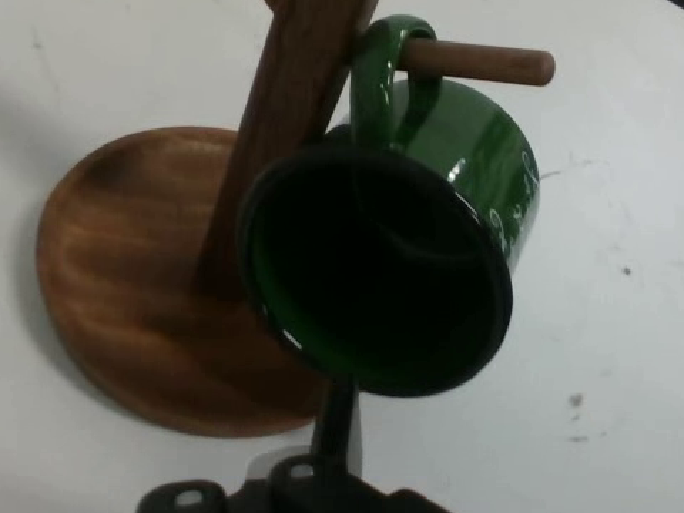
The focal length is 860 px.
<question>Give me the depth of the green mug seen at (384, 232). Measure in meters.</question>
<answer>0.327 m</answer>
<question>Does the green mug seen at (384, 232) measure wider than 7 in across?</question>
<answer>Nope</answer>
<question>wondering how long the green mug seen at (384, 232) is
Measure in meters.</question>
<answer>0.108 m</answer>
